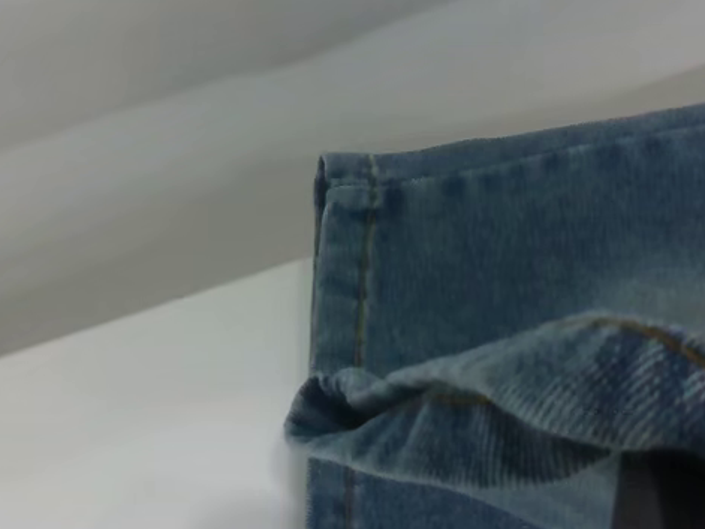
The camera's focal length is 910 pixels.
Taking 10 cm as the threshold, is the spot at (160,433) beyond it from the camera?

yes

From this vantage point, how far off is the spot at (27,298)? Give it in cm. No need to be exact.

around 33 cm

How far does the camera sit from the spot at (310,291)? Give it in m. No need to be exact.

around 0.32 m

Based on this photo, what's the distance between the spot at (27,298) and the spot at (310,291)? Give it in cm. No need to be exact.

around 10 cm

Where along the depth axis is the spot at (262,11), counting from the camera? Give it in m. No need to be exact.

around 0.32 m

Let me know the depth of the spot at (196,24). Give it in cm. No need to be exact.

around 32 cm

